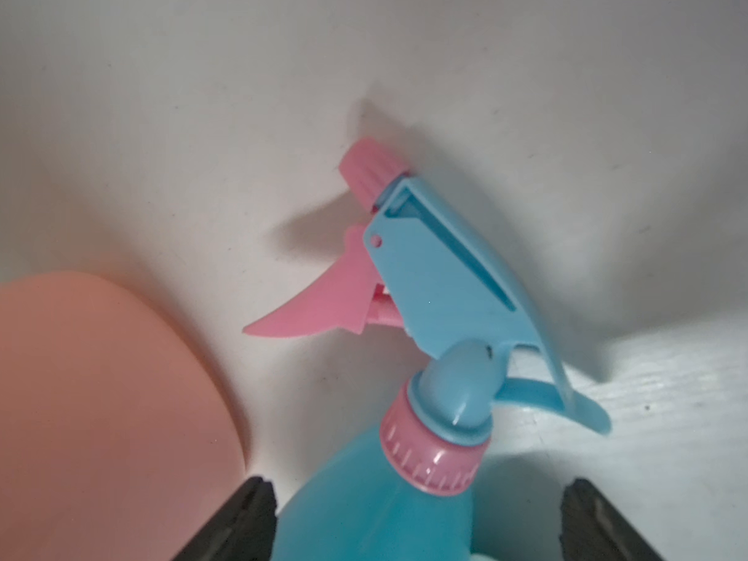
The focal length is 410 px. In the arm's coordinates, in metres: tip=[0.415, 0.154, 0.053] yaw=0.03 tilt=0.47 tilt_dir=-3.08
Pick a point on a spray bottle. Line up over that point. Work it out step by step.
Spray bottle: pixel (370, 542)
Spot straight below the gripper: (435, 455)
Error right in the picture ≈ -0.011 m
Error up in the picture ≈ -0.019 m
Picture right, in the arm's axes = (cos(yaw), sin(yaw)) = (cos(0.03), sin(0.03)) = (1.000, 0.030)
Picture up, in the arm's axes = (-sin(yaw), cos(yaw)) = (-0.030, 1.000)
Move = error right · picture right + error up · picture up = -0.011 · (1.000, 0.030) + (-0.019) · (-0.030, 1.000) = (-0.010, -0.019) m
Target = tip + move = (0.415, 0.154) + (-0.010, -0.019) = (0.405, 0.135) m
Length of the move = √((-0.010)² + (-0.019)²) = 0.021 m
Lined up to begin with (within 0.02 m)? 0.021 ≥ 0.02, so no
